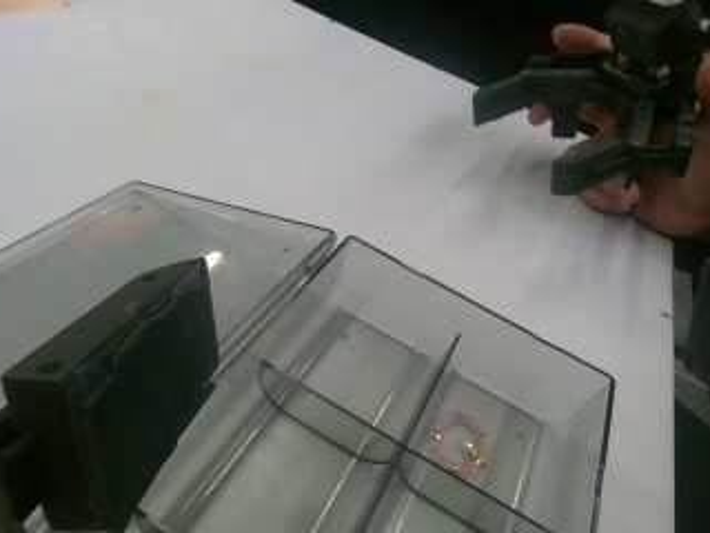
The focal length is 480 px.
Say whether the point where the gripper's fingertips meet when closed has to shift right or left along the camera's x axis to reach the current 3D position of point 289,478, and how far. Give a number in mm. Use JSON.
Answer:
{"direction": "left", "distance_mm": 43}

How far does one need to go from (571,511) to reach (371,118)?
0.983 feet

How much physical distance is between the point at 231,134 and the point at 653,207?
0.30 m

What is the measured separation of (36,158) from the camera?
0.27 metres

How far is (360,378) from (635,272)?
0.696 ft

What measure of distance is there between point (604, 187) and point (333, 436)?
0.853ft

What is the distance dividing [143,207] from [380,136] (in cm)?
17.6

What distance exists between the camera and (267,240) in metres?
0.26

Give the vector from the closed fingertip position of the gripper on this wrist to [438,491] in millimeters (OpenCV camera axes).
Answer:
(12, 79, 69)

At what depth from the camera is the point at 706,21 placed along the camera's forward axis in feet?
0.83

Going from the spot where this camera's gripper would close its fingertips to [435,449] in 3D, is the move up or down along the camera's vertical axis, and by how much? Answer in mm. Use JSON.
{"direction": "down", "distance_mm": 67}

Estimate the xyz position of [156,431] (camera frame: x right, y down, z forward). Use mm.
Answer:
(-29, 24, 73)

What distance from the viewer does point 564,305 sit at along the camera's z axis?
0.27m

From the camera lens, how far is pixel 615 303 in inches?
11.02

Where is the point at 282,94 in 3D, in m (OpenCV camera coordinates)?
(-0.054, -0.131, 0.373)

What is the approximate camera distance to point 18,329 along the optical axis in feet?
0.65

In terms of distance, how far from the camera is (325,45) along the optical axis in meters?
0.45

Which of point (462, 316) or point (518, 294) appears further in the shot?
point (518, 294)

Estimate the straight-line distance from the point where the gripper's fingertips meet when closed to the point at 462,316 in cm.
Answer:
9.3

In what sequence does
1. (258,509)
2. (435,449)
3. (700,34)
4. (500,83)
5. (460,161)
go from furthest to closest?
(460,161), (500,83), (700,34), (435,449), (258,509)

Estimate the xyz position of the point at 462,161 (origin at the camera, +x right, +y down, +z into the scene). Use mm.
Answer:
(82, -80, 360)

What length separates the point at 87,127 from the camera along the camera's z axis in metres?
0.30

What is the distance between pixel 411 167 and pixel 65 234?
210 mm

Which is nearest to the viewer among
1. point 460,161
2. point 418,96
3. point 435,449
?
point 435,449

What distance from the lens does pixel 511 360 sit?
20.0 cm

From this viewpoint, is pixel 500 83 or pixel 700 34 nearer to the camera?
pixel 700 34
